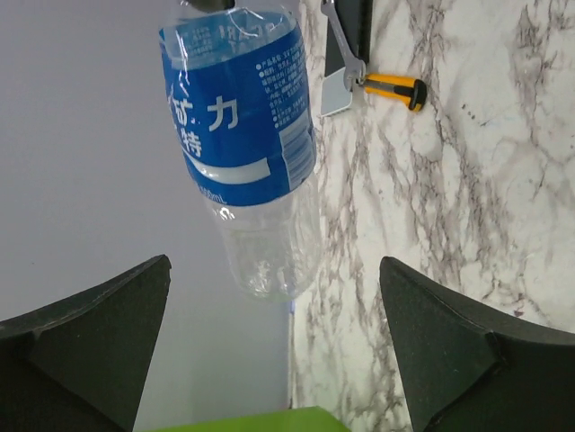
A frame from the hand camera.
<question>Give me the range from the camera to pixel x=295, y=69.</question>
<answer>About 14.0 cm from the camera.</answer>
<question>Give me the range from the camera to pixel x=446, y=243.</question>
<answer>About 41.1 cm from the camera.</answer>
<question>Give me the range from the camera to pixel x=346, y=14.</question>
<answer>About 57.2 cm from the camera.</answer>
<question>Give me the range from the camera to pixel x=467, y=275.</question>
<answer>About 38.3 cm from the camera.</answer>
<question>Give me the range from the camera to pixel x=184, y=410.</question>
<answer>About 71.4 cm from the camera.</answer>
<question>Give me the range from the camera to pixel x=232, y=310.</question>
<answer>About 75.6 cm from the camera.</answer>
